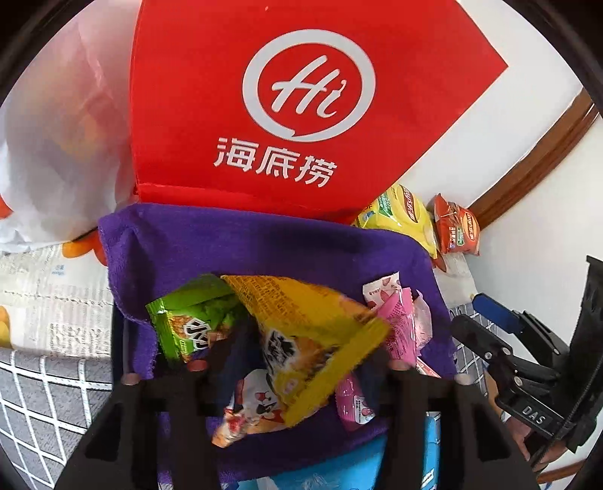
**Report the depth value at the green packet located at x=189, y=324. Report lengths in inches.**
4.6

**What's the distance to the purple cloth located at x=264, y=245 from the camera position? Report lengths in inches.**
8.5

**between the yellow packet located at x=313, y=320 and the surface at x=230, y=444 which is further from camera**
surface at x=230, y=444

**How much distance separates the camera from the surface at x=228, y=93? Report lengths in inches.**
4.2

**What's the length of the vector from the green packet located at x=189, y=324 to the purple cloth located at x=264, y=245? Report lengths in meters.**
0.116

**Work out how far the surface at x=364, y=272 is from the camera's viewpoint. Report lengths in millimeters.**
260

